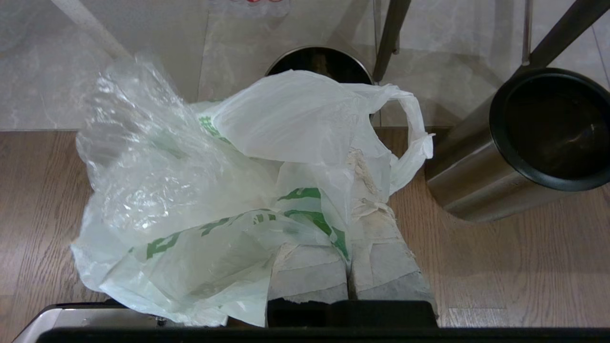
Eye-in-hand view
What depth does the camera see the surface at (x=338, y=20) at (inches)? Answer in JSON. Answer: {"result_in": 36.4}
What is the distance between the camera and the surface at (x=594, y=62) (inches)? Answer in JSON. Answer: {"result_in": 34.6}
How far is the surface at (x=209, y=55) from me, looking through this camera (inches)? Answer in JSON. Answer: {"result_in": 35.7}
Could you estimate how far the surface at (x=227, y=86) is from the camera (inches)? Answer in JSON. Answer: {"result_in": 34.6}
What's the z-distance of the surface at (x=75, y=30) from the camera (inches)? Answer in JSON. Answer: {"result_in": 38.0}
Please give distance of the surface at (x=227, y=86) from the surface at (x=209, y=55). (Unit: inches) Answer in JSON. Answer: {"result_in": 4.7}
